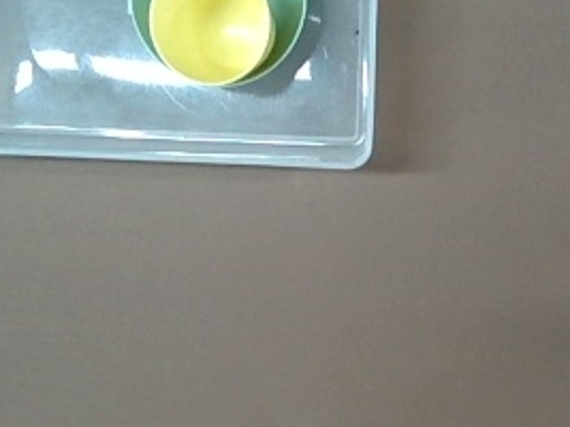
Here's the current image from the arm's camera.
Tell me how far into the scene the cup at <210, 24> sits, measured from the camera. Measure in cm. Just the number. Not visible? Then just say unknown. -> 56.2
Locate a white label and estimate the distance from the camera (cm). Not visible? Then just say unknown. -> unknown
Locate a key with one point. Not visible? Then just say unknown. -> unknown
